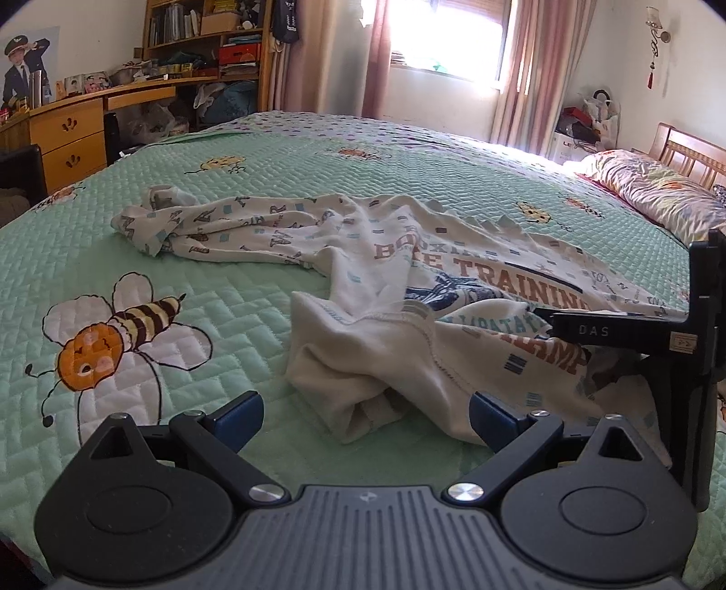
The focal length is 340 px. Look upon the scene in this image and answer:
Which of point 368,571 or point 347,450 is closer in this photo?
point 368,571

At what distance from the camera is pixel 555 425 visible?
8.6 centimetres

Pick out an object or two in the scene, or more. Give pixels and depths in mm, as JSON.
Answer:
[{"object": "bed", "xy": [182, 282], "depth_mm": 252}]

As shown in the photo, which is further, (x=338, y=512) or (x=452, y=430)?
(x=452, y=430)

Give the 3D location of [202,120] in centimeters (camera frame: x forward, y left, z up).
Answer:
(177.3, 108.0, 126.9)

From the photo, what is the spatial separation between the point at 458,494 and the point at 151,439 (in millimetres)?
85

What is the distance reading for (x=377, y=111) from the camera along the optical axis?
80.75 inches

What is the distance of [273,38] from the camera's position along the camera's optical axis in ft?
5.09

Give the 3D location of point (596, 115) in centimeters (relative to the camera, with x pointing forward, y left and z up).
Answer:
(173.7, -167.7, 145.6)

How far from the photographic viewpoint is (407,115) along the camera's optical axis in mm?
2138

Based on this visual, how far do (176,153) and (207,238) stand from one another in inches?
20.02

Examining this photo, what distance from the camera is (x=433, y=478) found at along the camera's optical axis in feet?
0.50

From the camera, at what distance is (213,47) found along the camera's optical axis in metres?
1.54

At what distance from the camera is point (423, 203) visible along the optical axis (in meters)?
0.43

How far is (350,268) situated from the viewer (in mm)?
272

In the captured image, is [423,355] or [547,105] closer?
[423,355]

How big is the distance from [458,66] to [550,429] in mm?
2929

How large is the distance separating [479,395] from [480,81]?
263.5 centimetres
